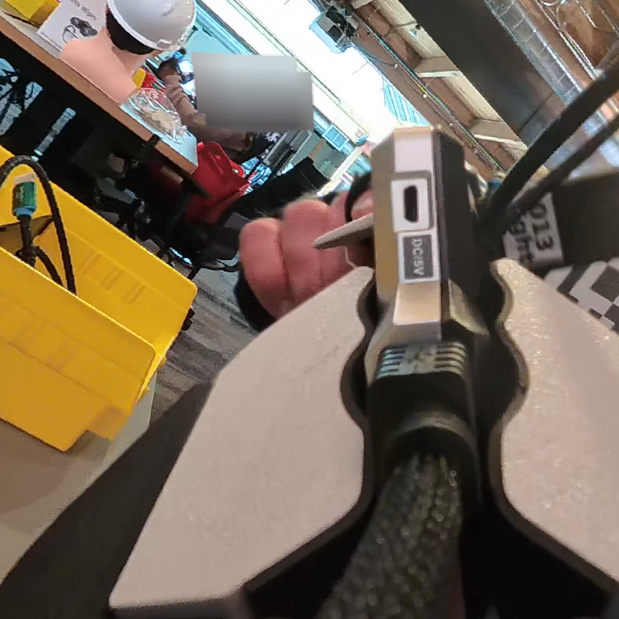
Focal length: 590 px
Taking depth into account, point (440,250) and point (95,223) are 55.3 cm apart.
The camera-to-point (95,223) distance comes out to 60.6 cm.
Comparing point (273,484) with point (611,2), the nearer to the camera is point (273,484).
